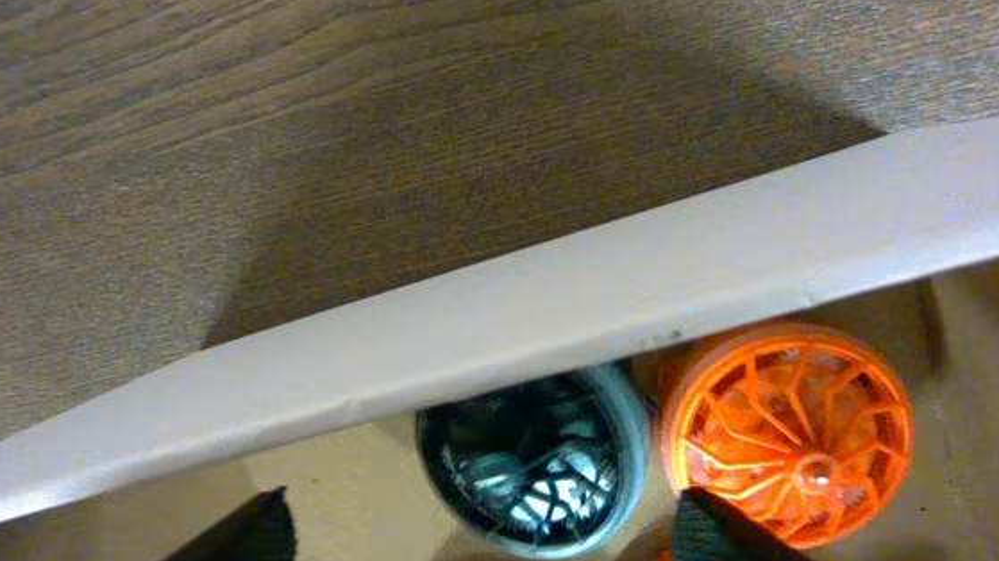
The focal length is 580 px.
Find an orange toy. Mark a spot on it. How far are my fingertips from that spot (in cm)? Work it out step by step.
Where the fingertips would meet: pixel (483, 521), depth ≈ 9.5 cm
Orange toy: pixel (785, 413), depth ≈ 12.1 cm
Forward = object depth − fingertip depth = 12.1 − 9.5 = 2.6 cm
Right of the fingertips ≈ 6.3 cm
Down from the fingertips ≈ -1.3 cm
Total distance = √(forward² + right² + down²) = √(2.6² + 6.3² + (-1.3)²) = 6.9 cm
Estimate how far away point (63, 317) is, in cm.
16.7
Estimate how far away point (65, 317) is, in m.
0.166
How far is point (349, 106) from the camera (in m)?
0.145
